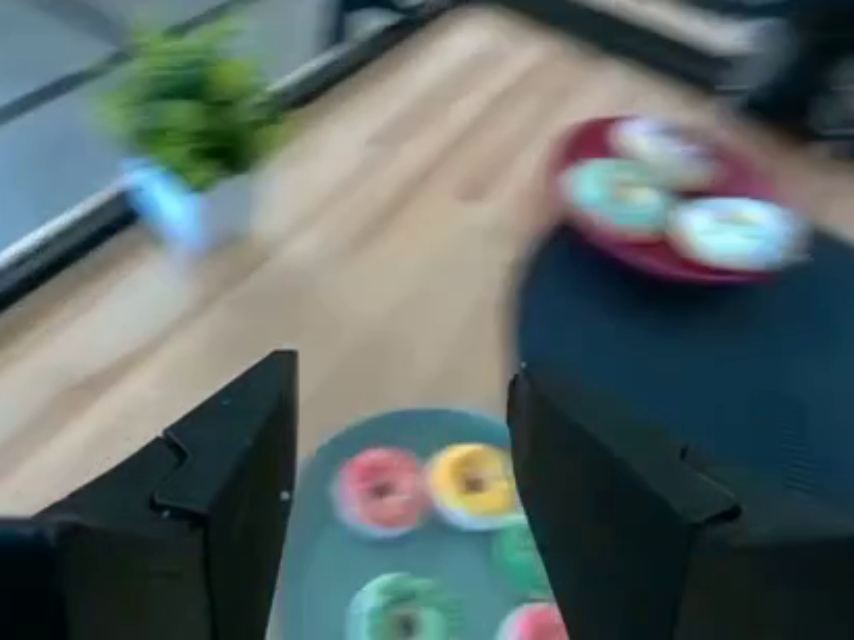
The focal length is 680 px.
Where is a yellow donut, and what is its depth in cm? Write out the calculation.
Location: (470, 483)
Opposite edges: (467, 445), (477, 515)
Size in the image = √((477 − 467)² + (515 − 445)²) = 71 px
Actual size ≈ 4.0 cm
Depth = focal length × actual size / size in the image = 680 × 4.0 / 71 = 38.3 cm
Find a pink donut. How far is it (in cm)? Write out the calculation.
Location: (379, 495)
Opposite edges: (370, 449), (388, 536)
Size in the image = √((388 − 370)² + (536 − 449)²) = 89 px
Actual size ≈ 4.8 cm
Depth = focal length × actual size / size in the image = 680 × 4.8 / 89 = 36.7 cm
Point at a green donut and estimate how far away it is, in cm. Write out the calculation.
Location: (402, 609)
Opposite edges: (350, 606), (458, 606)
Size in the image = 458 − 350 = 108 px
Actual size ≈ 5.6 cm
Depth = focal length × actual size / size in the image = 680 × 5.6 / 108 = 35.3 cm
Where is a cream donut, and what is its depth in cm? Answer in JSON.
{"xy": [734, 233], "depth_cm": 51.0}
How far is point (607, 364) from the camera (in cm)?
46.5
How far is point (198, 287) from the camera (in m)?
0.476
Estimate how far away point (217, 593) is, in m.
0.065
